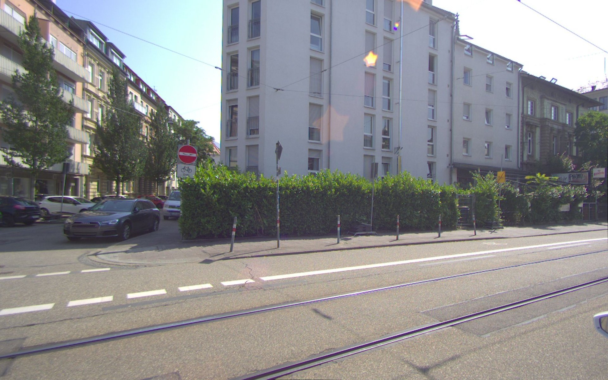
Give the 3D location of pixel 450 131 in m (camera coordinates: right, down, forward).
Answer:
(11.77, -4.78, 25.43)

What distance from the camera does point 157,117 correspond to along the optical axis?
39076 mm

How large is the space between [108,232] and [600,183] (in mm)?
36434

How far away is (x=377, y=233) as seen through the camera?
1244cm

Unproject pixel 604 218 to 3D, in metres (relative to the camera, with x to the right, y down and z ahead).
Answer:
(24.24, 2.02, 25.31)

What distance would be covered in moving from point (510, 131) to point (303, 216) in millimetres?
27604

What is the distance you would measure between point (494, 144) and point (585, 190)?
7.63 metres

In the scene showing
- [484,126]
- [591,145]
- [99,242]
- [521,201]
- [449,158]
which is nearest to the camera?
[99,242]

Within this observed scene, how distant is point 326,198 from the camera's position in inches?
484

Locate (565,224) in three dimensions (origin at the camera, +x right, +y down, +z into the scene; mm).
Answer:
(16325, 1934, 19682)

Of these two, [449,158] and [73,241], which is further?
[449,158]

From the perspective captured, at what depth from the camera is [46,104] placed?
58.1 ft

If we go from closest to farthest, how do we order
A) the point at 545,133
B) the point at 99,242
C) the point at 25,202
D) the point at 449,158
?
the point at 99,242 < the point at 25,202 < the point at 449,158 < the point at 545,133

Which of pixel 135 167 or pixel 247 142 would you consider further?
pixel 135 167

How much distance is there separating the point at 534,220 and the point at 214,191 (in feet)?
68.7

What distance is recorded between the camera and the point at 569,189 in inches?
896

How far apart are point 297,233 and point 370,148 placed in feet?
37.3

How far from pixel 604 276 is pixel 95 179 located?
131 feet

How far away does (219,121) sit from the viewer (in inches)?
732

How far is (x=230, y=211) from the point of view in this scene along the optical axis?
1034 cm

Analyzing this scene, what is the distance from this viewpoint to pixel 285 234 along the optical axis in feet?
37.3

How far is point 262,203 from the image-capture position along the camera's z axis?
11030 millimetres

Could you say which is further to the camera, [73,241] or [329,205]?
[329,205]
